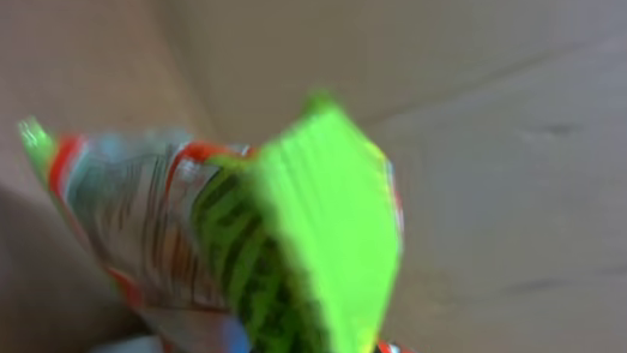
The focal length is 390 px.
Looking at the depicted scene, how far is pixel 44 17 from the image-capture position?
0.219m

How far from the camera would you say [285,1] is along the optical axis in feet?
0.935

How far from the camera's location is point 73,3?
0.237 metres

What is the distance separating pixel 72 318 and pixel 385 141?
0.213 metres

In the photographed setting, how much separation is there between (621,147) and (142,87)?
11.86 inches

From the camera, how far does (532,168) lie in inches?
9.65

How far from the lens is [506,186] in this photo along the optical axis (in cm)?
25.4

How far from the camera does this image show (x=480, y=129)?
25.2cm

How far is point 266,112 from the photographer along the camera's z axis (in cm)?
31.4

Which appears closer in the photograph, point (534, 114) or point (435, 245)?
point (534, 114)

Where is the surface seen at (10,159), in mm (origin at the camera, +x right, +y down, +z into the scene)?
(-142, -8, 181)

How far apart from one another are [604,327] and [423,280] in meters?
0.117

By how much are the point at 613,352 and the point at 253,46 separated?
33.1 cm

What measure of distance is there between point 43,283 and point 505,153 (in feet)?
0.871

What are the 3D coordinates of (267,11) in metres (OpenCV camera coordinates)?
(-0.034, -0.125, 0.293)

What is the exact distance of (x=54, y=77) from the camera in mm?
212

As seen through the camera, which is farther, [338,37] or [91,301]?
[338,37]

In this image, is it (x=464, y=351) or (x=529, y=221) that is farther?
(x=464, y=351)

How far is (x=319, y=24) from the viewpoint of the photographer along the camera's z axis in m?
0.279

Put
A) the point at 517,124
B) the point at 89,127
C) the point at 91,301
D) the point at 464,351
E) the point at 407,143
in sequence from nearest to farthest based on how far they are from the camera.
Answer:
1. the point at 91,301
2. the point at 89,127
3. the point at 517,124
4. the point at 407,143
5. the point at 464,351

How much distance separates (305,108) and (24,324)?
0.687 feet

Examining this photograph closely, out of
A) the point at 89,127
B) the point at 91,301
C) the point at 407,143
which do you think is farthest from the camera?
the point at 407,143

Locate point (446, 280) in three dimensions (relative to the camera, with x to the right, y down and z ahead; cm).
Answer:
(9.9, 7.7, 28.7)
